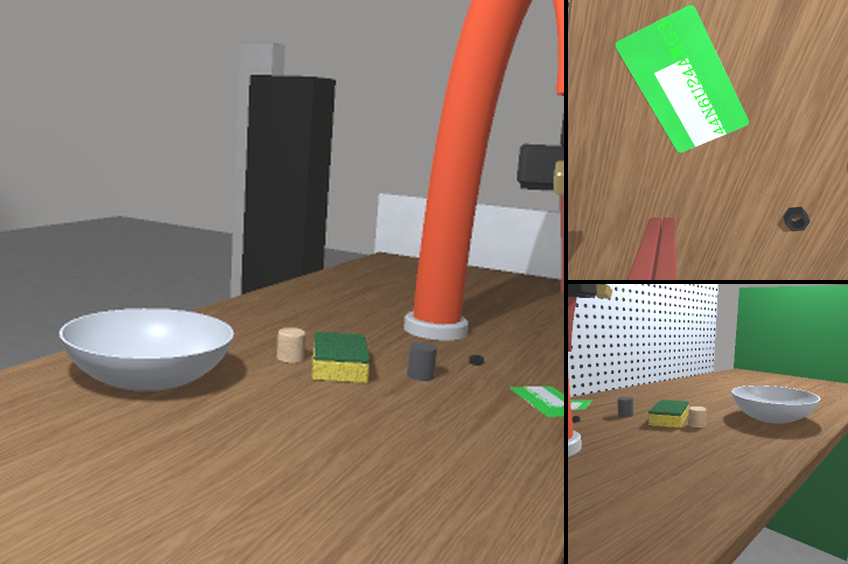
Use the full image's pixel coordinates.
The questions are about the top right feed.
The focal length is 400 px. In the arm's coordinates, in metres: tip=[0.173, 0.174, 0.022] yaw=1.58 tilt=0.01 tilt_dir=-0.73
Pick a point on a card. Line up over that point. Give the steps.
Card: pixel (683, 79)
Going straight down, the gripper lands at: (682, 101)
Offset right in the picture ~ 0.001 m
Offset up in the picture ~ 0.015 m
Picture right, in the arm's axes = (cos(yaw), sin(yaw)) = (cos(1.58), sin(1.58)) = (-0.009, 1.000)
Picture up, in the arm's axes = (-sin(yaw), cos(yaw)) = (-1.000, -0.009)
Move = offset right * picture right + offset up * picture up = 0.001 * (-0.009, 1.000) + 0.015 * (-1.000, -0.009) = (-0.015, 0.001) m
New position = tip + move = (0.173, 0.174) + (-0.015, 0.001) = (0.158, 0.175) m
Length of the move = sqrt((-0.015)**2 + 0.001**2) = 0.015 m
Lined up before moving (within 0.02 m)? 0.015 < 0.02, so yes
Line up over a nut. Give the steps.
Nut: pixel (796, 223)
Going straight down, the gripper lands at: (682, 101)
Offset right in the picture ~ 0.087 m
Offset up in the picture ~ -0.097 m
Picture right, in the arm's axes = (cos(yaw), sin(yaw)) = (cos(1.58), sin(1.58)) = (-0.009, 1.000)
Picture up, in the arm's axes = (-sin(yaw), cos(yaw)) = (-1.000, -0.009)
Move = offset right * picture right + offset up * picture up = 0.087 * (-0.009, 1.000) + (-0.097) * (-1.000, -0.009) = (0.096, 0.088) m
New position = tip + move = (0.173, 0.174) + (0.096, 0.088) = (0.269, 0.262) m
Length of the move = sqrt(0.096**2 + 0.088**2) = 0.130 m
Lined up before moving (within 0.02 m)? 0.130 >= 0.02, so no
